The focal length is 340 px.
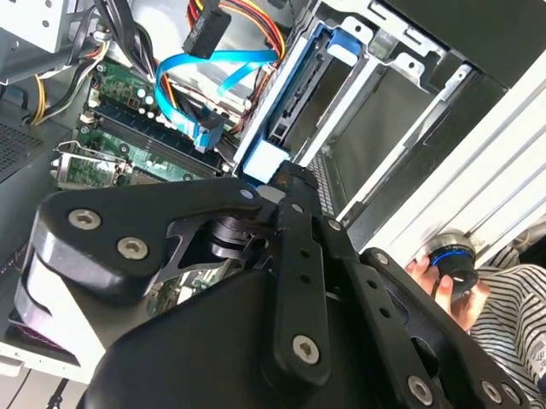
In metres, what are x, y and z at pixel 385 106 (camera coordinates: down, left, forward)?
(-0.083, -0.097, 0.288)

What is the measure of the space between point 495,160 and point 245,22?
314 mm

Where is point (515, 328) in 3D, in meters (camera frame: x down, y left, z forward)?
(0.272, -0.529, 0.723)

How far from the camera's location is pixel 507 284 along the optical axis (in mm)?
716

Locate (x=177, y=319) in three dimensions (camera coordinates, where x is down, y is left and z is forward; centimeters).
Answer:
(2.2, 1.8, 6.5)

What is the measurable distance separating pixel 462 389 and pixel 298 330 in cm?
4.8

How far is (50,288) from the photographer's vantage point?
6.8 cm

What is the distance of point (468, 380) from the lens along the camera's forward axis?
0.080 m

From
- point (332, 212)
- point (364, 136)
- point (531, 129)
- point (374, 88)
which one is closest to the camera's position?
point (332, 212)

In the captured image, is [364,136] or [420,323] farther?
[364,136]

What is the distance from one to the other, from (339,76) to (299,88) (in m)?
0.024

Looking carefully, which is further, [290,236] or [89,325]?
[290,236]

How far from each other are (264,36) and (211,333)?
313mm

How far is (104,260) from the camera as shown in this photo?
6.6cm

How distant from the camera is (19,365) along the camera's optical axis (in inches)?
15.07

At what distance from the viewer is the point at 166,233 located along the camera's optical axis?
0.081 metres

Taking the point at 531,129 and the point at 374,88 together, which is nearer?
the point at 374,88

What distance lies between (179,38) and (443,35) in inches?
9.80

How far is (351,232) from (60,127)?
329mm

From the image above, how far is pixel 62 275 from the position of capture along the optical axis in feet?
0.219

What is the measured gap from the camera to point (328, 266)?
110 millimetres

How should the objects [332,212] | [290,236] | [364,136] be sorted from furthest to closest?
[364,136]
[332,212]
[290,236]

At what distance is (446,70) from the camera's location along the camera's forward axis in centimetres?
17.3
